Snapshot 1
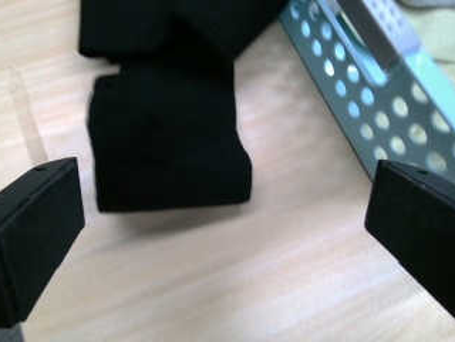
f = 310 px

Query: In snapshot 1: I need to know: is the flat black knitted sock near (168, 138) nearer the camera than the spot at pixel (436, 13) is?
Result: Yes.
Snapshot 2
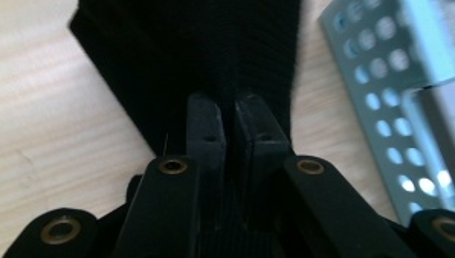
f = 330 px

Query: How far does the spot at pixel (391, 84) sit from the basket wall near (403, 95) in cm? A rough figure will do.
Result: 1 centimeter.
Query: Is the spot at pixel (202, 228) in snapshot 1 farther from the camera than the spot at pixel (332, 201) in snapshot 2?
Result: Yes.
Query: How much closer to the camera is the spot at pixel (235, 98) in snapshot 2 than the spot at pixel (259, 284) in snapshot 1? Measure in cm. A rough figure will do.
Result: 6 centimeters.
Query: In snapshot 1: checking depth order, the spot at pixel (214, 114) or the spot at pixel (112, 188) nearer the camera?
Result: The spot at pixel (112, 188).
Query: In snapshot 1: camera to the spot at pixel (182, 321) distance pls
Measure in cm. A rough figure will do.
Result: 17 centimeters.
